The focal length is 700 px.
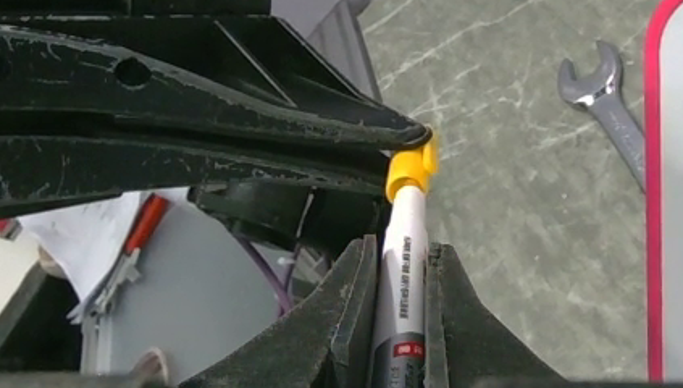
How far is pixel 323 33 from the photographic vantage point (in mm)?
780

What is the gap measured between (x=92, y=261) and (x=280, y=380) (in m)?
0.993

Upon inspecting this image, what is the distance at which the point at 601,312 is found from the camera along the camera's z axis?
400 millimetres

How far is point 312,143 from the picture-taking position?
0.203 metres

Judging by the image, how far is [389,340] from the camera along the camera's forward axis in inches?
3.69

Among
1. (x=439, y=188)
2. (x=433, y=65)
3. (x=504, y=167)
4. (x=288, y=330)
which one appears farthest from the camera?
(x=433, y=65)

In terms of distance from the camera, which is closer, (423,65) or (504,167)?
(504,167)

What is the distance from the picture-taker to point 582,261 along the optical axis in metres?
0.422

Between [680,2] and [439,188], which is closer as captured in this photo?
[680,2]

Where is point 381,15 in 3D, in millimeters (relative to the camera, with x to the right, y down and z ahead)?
(43, -182, 710)

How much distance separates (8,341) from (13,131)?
1027 millimetres

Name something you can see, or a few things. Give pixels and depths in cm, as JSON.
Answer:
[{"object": "white marker", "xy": [401, 303], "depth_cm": 10.7}, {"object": "yellow cap", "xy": [409, 168], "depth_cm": 18.9}, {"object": "silver wrench", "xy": [599, 101], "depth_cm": 44.4}]

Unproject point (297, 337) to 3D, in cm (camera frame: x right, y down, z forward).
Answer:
(-0.5, 1.9, 9.4)

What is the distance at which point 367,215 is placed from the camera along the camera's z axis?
0.565 m

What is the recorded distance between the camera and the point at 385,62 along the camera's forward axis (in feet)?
2.206

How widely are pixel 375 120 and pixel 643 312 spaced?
9.93 inches

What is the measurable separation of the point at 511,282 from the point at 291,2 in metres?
0.437

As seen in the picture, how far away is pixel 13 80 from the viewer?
19.2 cm
